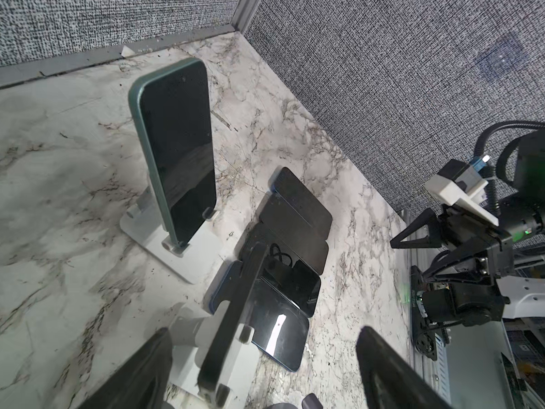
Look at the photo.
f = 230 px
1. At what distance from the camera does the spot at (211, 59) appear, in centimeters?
46.9 cm
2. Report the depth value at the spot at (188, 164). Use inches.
7.4 in
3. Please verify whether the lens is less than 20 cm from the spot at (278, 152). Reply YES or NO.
NO
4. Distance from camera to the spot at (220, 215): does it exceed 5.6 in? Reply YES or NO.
YES
